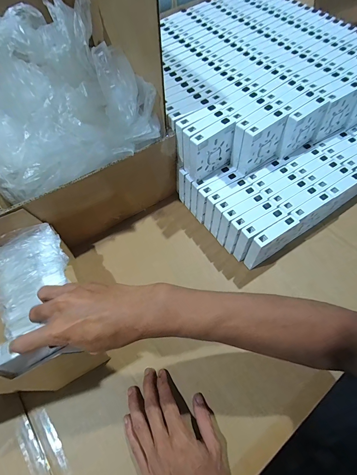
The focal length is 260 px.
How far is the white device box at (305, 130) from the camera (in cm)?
47.2
